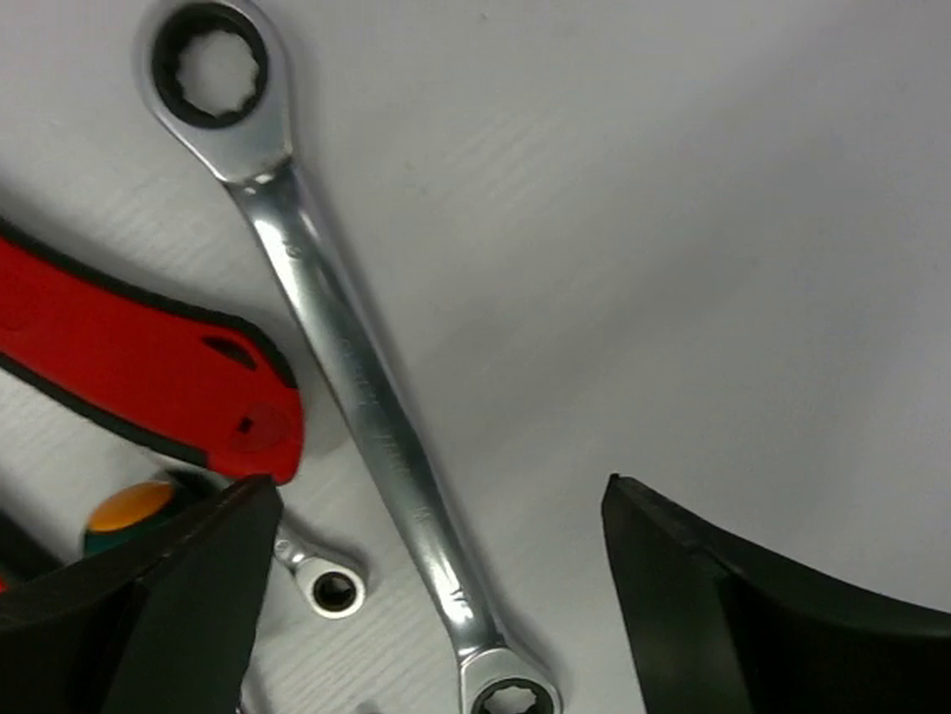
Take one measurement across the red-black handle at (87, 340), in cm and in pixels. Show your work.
Physical span ≈ 3.4 cm
Endpoints: (58, 400), (118, 279)
Span in the image = √((118 − 58)² + (400 − 279)²) = 135 px
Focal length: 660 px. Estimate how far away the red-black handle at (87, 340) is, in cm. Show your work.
Distance = focal length × physical span / span in the image = 660 × 3.4 / 135 = 16.6 cm
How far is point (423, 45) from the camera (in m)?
0.163
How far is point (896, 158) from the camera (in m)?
0.175
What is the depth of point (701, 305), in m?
0.182
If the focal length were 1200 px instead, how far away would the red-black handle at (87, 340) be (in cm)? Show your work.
Distance = focal length × physical span / span in the image = 1200 × 3.4 / 135 = 30.2 cm
